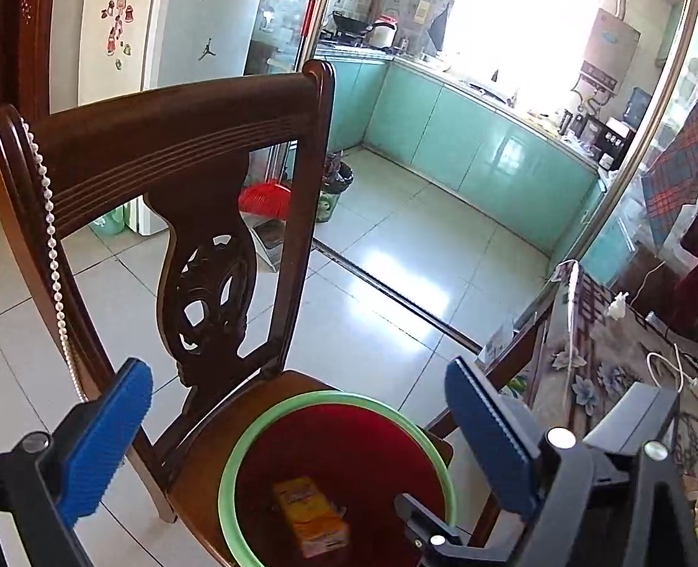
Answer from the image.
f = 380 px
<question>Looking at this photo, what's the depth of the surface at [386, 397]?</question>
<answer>Roughly 126.2 cm from the viewpoint.</answer>
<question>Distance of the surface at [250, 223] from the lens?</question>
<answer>157.7 cm.</answer>
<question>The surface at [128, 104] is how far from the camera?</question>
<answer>22.8 cm from the camera.</answer>
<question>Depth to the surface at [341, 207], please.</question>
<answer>Around 207.7 cm.</answer>
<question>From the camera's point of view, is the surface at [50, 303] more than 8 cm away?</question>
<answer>yes</answer>
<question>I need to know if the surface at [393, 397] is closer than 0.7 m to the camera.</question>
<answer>no</answer>
